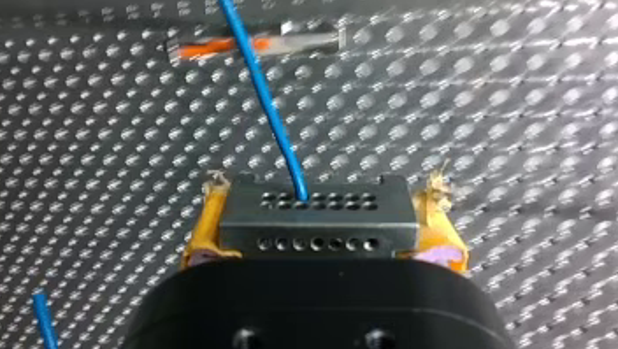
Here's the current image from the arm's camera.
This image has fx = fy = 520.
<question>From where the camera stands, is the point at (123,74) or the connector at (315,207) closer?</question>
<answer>the connector at (315,207)</answer>
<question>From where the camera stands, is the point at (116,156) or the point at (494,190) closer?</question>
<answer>the point at (494,190)</answer>
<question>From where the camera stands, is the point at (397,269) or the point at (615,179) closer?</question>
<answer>the point at (397,269)</answer>
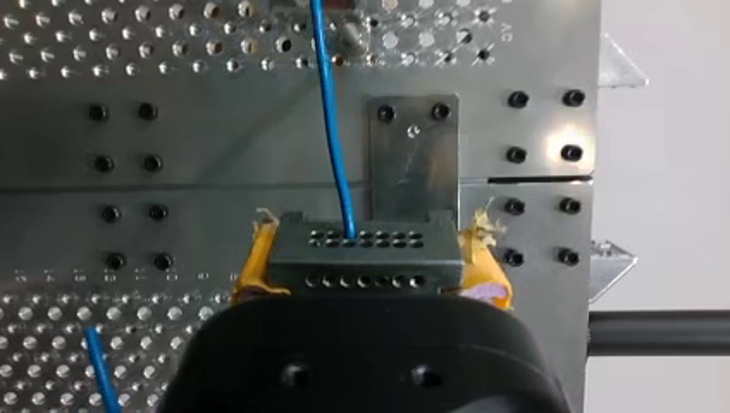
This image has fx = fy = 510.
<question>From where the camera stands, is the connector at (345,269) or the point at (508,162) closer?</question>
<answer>the connector at (345,269)</answer>
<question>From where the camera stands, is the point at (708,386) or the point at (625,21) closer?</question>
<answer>the point at (625,21)</answer>
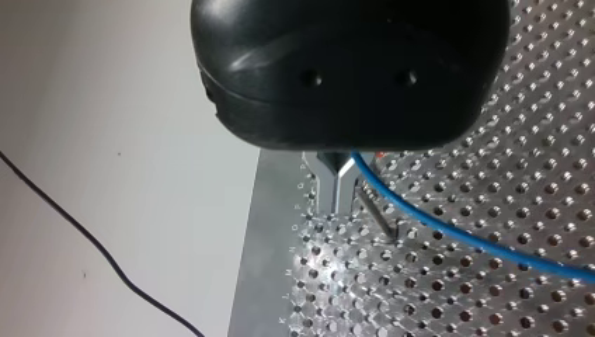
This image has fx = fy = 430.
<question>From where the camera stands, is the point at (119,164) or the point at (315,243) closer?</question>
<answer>the point at (315,243)</answer>
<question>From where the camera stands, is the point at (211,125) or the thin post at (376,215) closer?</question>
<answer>the thin post at (376,215)</answer>
